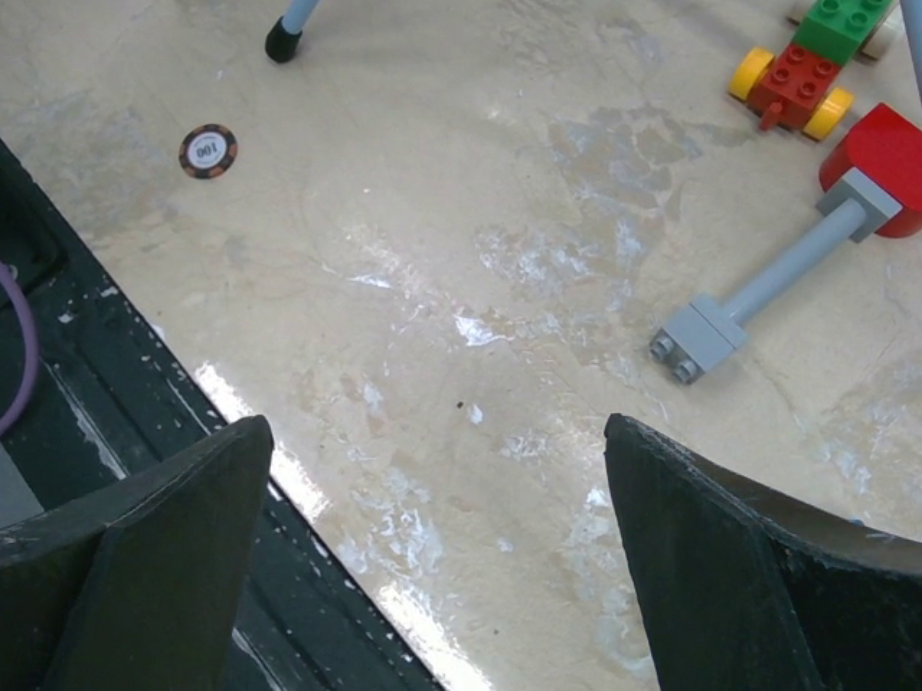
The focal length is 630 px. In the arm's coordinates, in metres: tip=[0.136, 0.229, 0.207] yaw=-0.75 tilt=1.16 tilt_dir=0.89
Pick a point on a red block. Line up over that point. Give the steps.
Red block: at (888, 147)
Spot straight below the gripper: (487, 527)
Offset right in the image ≈ 0.215 m
Offset up in the image ≈ 0.183 m
Image right, in the arm's axes = (cos(yaw), sin(yaw)) = (cos(-0.75), sin(-0.75)) = (0.732, -0.682)
Image up, in the arm's axes = (-sin(yaw), cos(yaw)) = (0.682, 0.732)
Move = offset right × image right + offset up × image up = 0.215 × (0.732, -0.682) + 0.183 × (0.682, 0.732) = (0.282, -0.013) m
Goal = tip + move = (0.136, 0.229) + (0.282, -0.013) = (0.418, 0.216) m
Length of the move = √(0.282² + (-0.013)²) = 0.282 m
Lined up before the move (within 0.02 m)? 0.282 ≥ 0.02, so no
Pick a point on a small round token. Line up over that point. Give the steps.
Small round token: at (209, 144)
Spot straight below the gripper: (487, 527)
Offset right in the image ≈ -0.176 m
Offset up in the image ≈ 0.243 m
Image right, in the arm's axes = (cos(yaw), sin(yaw)) = (cos(-0.75), sin(-0.75)) = (0.732, -0.682)
Image up, in the arm's axes = (-sin(yaw), cos(yaw)) = (0.682, 0.732)
Move = offset right × image right + offset up × image up = -0.176 × (0.732, -0.682) + 0.243 × (0.682, 0.732) = (0.037, 0.298) m
Goal = tip + move = (0.136, 0.229) + (0.037, 0.298) = (0.173, 0.527) m
Length of the move = √(0.037² + 0.298²) = 0.300 m
Lined up before the move (within 0.02 m)? 0.300 ≥ 0.02, so no
